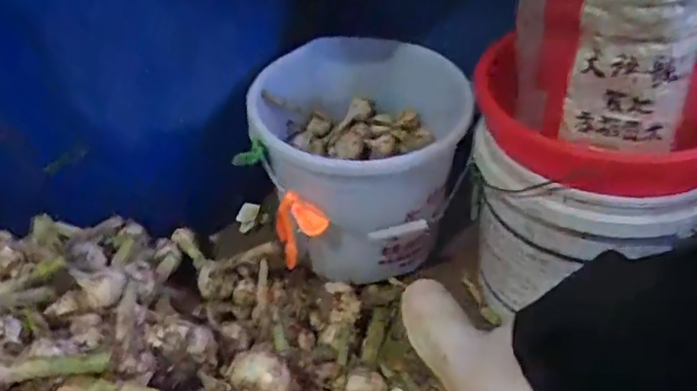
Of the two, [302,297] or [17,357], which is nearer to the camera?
[17,357]

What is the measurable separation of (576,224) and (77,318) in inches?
20.45

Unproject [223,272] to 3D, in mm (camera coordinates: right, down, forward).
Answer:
(-162, 99, 778)

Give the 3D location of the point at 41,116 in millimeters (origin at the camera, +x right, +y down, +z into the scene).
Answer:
(-438, -113, 858)

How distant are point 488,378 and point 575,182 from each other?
0.205 metres

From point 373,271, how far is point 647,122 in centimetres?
37.1

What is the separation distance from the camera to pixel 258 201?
907mm

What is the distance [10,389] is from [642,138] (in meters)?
0.609

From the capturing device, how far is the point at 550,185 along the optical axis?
1.887 ft

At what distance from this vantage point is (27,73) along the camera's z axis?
0.814m

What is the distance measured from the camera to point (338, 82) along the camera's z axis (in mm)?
847

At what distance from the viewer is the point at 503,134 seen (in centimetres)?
58.0

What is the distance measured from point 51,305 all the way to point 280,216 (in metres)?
0.267

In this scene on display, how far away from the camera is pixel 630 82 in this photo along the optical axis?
56.3cm

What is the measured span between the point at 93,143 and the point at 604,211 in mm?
699

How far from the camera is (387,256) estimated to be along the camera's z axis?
2.513ft

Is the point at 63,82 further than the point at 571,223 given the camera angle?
Yes

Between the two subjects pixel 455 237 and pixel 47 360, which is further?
pixel 455 237

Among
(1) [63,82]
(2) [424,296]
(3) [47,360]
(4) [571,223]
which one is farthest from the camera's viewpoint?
(1) [63,82]

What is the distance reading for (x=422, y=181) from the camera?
67.7cm

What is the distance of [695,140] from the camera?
574mm

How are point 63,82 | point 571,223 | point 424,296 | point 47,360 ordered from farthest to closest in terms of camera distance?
point 63,82 → point 424,296 → point 571,223 → point 47,360

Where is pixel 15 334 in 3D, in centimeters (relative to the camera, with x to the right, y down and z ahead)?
(-31.1, 13.0, 56.2)
